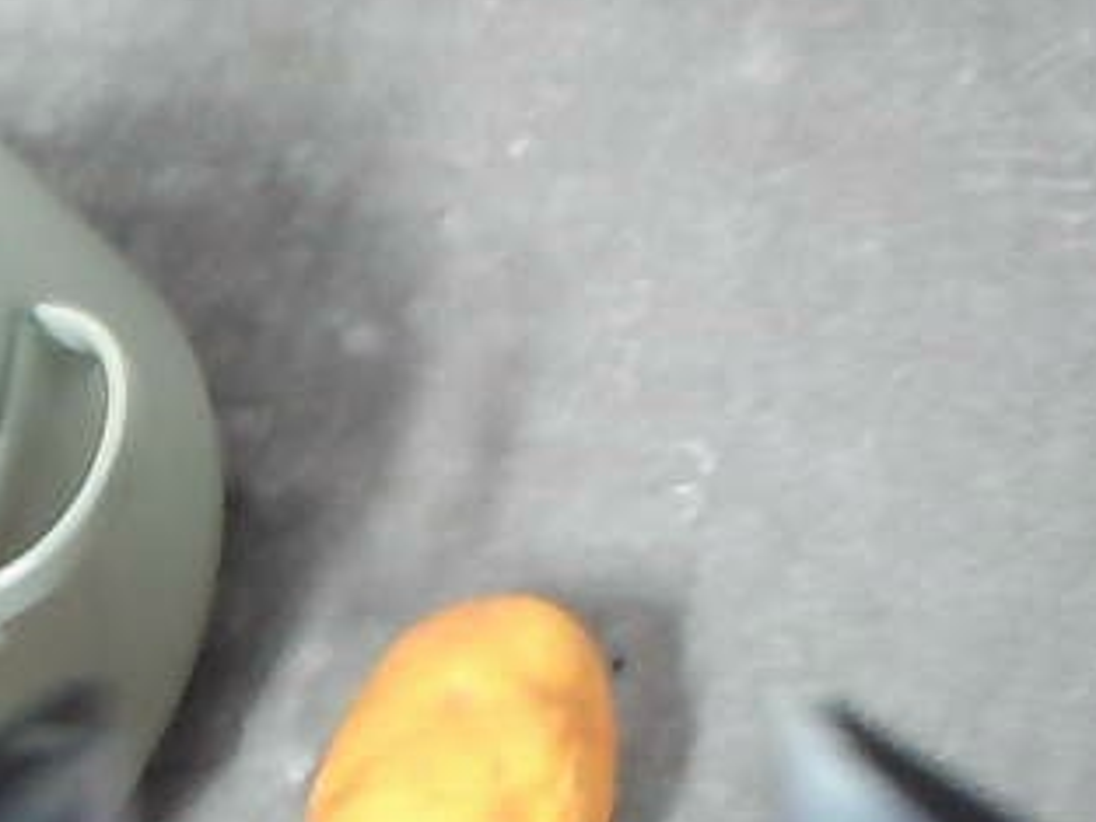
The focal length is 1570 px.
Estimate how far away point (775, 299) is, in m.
0.418
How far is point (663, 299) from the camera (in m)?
0.431
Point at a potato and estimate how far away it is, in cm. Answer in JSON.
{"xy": [467, 806], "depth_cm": 32.6}
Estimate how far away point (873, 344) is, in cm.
40.2
